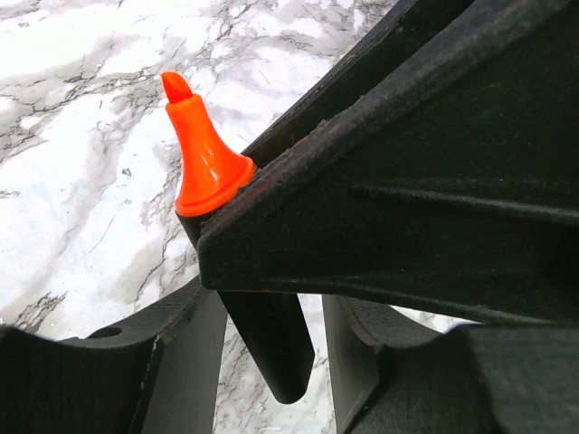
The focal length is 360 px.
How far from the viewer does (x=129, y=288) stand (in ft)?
0.849

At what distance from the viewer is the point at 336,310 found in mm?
104

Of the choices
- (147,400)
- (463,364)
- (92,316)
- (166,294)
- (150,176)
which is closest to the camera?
(463,364)

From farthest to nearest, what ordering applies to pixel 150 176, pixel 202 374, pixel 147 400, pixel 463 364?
pixel 150 176 → pixel 202 374 → pixel 147 400 → pixel 463 364

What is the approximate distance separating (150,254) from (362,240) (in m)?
0.240

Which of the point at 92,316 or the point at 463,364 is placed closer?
the point at 463,364

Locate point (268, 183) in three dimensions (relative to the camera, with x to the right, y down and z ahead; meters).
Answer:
(-0.004, -0.007, 0.065)

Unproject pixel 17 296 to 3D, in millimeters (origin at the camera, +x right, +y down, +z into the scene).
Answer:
(-181, 49, 231)

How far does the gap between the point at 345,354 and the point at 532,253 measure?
0.156ft

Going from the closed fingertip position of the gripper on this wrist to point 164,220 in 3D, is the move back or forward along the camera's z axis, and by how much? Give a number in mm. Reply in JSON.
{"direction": "forward", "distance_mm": 135}

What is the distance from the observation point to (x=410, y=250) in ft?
0.219

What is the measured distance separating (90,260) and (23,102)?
136 millimetres

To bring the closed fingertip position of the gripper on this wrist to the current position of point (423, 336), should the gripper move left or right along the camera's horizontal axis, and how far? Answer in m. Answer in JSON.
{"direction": "right", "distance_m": 0.033}

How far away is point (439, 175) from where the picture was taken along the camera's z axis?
58mm

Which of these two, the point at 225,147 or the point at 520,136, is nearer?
the point at 520,136

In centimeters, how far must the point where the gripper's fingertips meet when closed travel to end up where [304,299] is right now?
16.9

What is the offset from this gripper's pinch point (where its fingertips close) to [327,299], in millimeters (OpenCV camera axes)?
(20, 11, -14)

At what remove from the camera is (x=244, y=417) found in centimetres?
26.1

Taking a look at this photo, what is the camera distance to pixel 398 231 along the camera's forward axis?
2.54 inches

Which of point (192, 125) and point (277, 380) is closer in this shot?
point (192, 125)

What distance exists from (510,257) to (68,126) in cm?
31.6

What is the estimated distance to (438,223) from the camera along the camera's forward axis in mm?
63

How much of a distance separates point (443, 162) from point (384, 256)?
21 mm

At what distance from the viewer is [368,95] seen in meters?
0.058

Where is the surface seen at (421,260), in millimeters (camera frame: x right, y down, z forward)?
(25, 8, 68)

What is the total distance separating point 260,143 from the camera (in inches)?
3.68

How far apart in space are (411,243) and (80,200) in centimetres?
27.0
